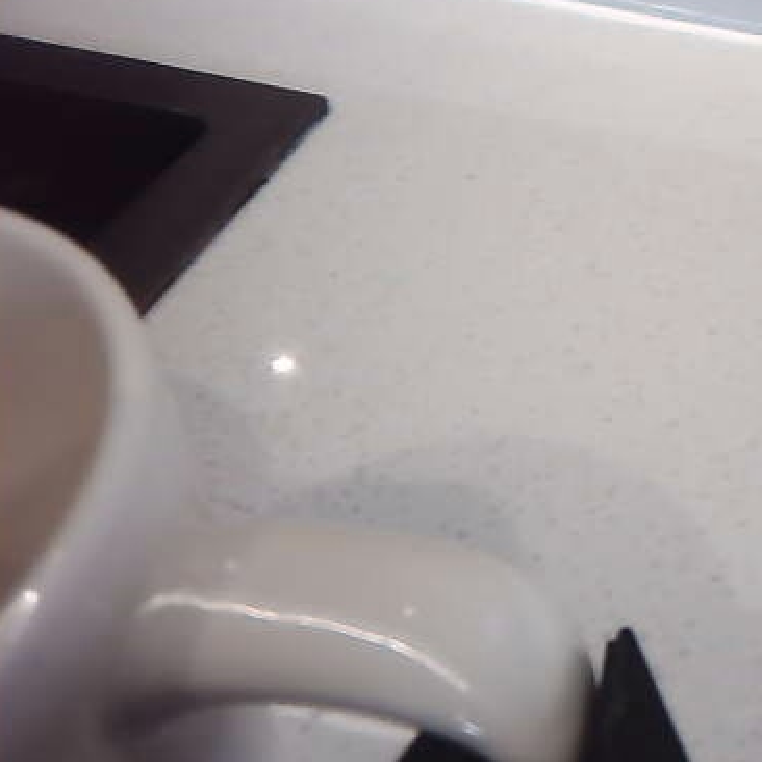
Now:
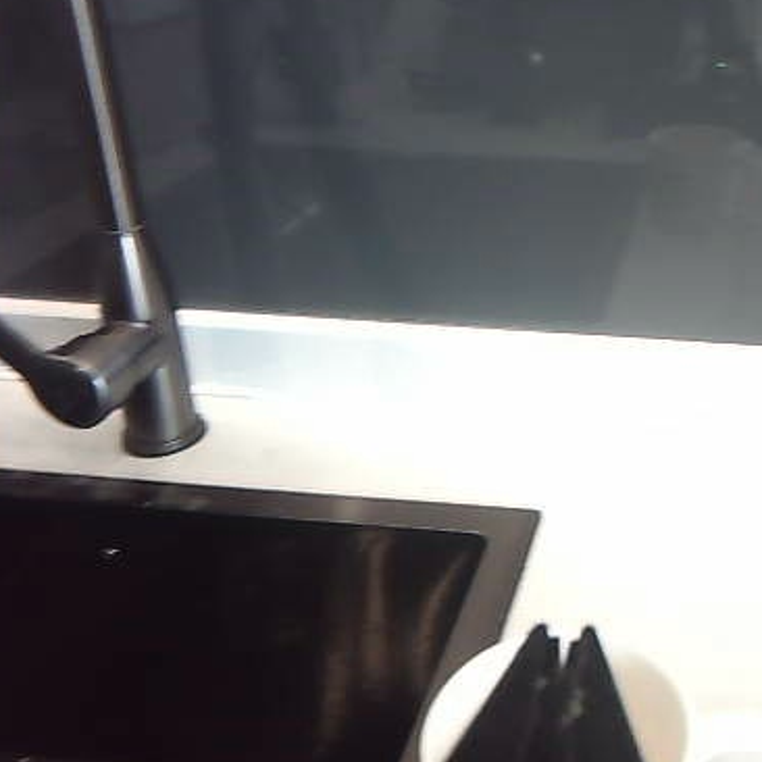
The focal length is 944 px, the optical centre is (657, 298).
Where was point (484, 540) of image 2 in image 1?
[201, 128]
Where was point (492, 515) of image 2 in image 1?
[236, 94]
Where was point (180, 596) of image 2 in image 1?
out of view
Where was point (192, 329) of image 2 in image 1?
out of view
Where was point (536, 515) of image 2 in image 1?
[320, 104]
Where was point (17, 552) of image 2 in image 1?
out of view
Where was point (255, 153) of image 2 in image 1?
out of view
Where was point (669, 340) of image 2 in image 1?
out of view
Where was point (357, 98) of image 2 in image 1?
out of view
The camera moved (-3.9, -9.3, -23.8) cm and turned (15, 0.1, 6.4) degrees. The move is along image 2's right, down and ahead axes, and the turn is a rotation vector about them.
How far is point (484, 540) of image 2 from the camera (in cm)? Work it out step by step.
In image 1: (201, 128)
Lens distortion: small
Without the rotation = (201, 128) rotated by (-15, -0.1, -6.4) degrees = (199, 428)
Parallax in x = 199 - 484 = -285 px
Pixels from centre = 199 - 657 = -458 px
Depth = (focal length * move right - pixels from centre * move ahead) / parallax = (944 * (-3.9) - (-458) * (-23.8)) / (-285) = (-3681.6 - 10900.4) / (-285) = -14582 / (-285) = 51.2 cm
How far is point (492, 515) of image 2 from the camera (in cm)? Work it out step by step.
In image 1: (236, 94)
Lens distortion: small
Without the rotation = (236, 94) rotated by (-15, -0.1, -6.4) degrees = (234, 391)
Parallax in x = 234 - 492 = -258 px
Pixels from centre = 234 - 657 = -423 px
Depth = (focal length * move right - pixels from centre * move ahead) / parallax = (944 * (-3.9) - (-423) * (-23.8)) / (-258) = (-3681.6 - 10067.4) / (-258) = -13749 / (-258) = 53.3 cm
